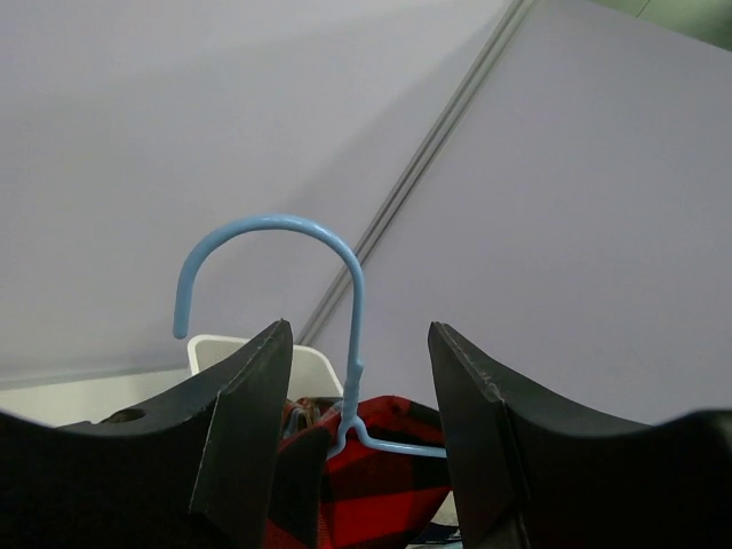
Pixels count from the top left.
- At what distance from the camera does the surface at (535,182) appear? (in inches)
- 31.1 in.
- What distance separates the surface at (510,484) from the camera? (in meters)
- 0.071 m.
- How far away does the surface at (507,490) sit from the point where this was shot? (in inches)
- 2.9 in.
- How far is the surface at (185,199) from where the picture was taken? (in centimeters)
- 66.5 cm.
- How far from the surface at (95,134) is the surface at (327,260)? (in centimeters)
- 52.4 cm.
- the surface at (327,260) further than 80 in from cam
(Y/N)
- N.
